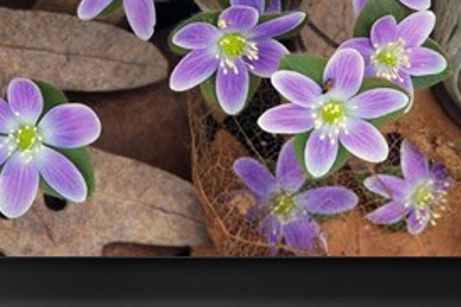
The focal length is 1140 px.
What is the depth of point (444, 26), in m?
0.216
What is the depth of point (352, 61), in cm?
20.4
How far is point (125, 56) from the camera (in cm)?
21.6
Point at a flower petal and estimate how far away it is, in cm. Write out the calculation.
Pixel: (17, 186)
Edges: (10, 216), (22, 154)
Span in the image = √((22 − 10)² + (216 − 154)²) = 63 px
Actual span ≈ 1.2 cm
Distance from the camera = focal length × actual span ÷ span in the image = 1140 × 1.2 ÷ 63 = 21.7 cm
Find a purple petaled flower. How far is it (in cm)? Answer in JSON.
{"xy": [24, 145], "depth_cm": 20.9}
